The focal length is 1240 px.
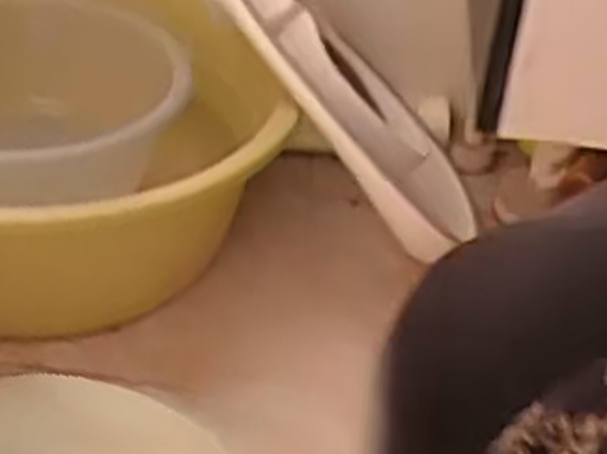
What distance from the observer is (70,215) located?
91.7 centimetres

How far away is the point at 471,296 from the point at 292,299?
62.7cm

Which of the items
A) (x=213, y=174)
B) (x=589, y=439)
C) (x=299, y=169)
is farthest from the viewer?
(x=299, y=169)

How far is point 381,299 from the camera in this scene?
1.094 m

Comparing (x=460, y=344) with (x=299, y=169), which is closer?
(x=460, y=344)

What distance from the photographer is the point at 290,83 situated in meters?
1.018

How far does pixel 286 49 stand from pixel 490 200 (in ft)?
1.132

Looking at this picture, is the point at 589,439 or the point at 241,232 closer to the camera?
the point at 589,439

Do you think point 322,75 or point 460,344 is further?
point 322,75

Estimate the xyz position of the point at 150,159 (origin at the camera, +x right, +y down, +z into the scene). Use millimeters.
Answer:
(-124, -54, 996)

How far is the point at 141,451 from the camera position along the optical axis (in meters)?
0.791

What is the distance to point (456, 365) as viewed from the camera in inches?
19.34

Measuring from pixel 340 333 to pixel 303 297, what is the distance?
0.189 feet

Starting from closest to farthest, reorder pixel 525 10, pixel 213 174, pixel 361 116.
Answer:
pixel 525 10 < pixel 213 174 < pixel 361 116

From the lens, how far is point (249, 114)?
1155mm

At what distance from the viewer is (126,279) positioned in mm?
1009

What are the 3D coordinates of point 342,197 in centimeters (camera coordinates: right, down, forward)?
(4.1, -3.1, 129.3)

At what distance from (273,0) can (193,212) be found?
0.215 meters

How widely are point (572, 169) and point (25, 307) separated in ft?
1.789

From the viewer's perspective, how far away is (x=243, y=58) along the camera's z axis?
3.583 ft

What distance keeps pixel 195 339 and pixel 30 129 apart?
0.288m

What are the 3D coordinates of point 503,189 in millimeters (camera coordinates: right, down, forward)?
(206, -39, 1290)

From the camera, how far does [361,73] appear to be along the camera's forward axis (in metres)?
1.184
